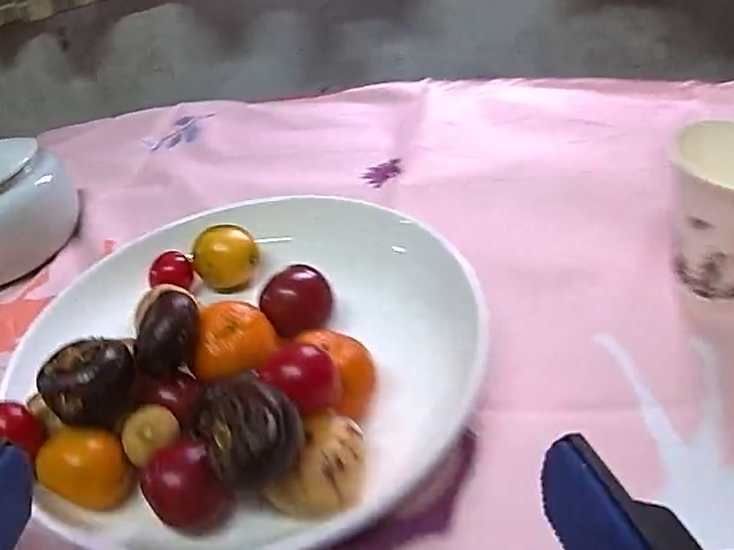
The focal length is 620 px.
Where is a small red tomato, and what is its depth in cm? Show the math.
Location: (301, 371)
Endpoints: (276, 351), (335, 402)
Span in pixels = √((335 - 276)² + (402 - 351)²) = 78 px
Actual span ≈ 3.1 cm
Distance from the camera = focal length × actual span / span in pixels = 620 × 3.1 / 78 = 24.6 cm
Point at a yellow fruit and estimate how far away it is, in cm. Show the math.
Location: (223, 252)
Endpoints: (192, 257), (258, 257)
Span in pixels = 258 - 192 = 66 px
Actual span ≈ 4.0 cm
Distance from the camera = focal length × actual span / span in pixels = 620 × 4.0 / 66 = 37.6 cm
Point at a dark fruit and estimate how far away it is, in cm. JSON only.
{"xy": [178, 484], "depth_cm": 22.9}
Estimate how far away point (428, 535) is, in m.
0.228
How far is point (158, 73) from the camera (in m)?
1.097
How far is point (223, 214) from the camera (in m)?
0.405
